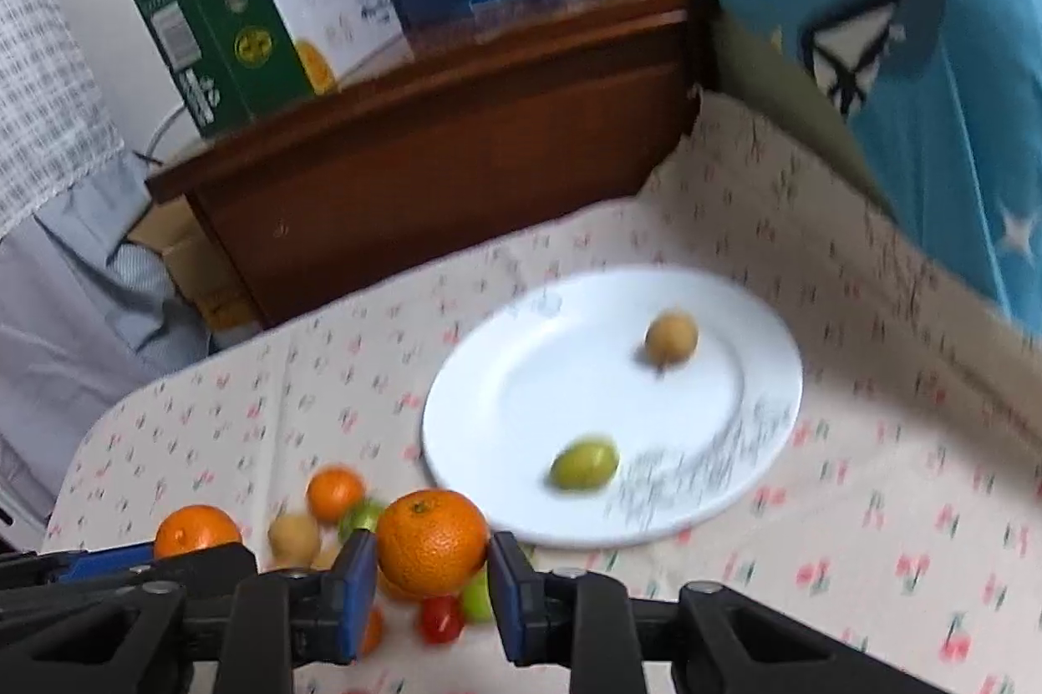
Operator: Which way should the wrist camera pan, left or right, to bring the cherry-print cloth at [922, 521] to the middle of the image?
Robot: Right.
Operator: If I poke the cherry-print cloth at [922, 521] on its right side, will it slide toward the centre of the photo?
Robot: Yes.
